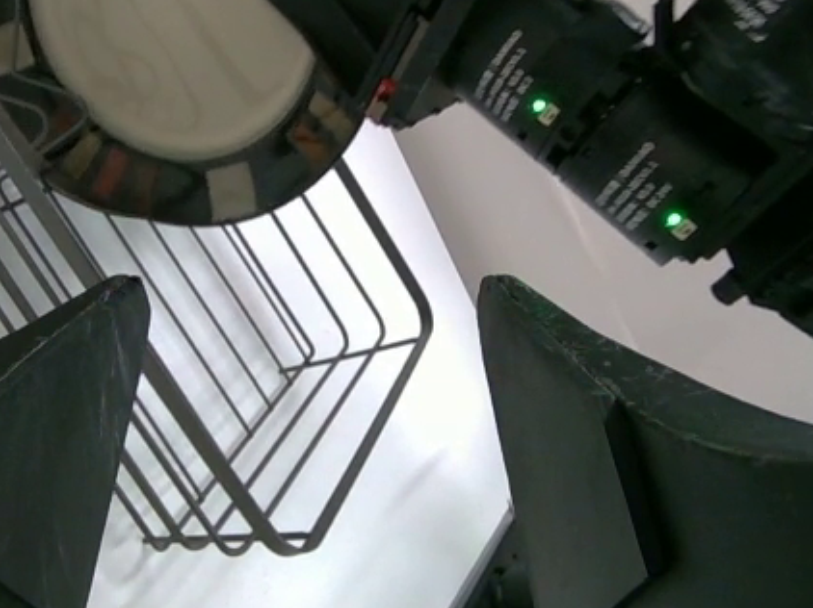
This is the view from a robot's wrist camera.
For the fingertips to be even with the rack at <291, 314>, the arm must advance 22.2 centimetres.
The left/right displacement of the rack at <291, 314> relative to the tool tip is 3.0 centimetres to the left.
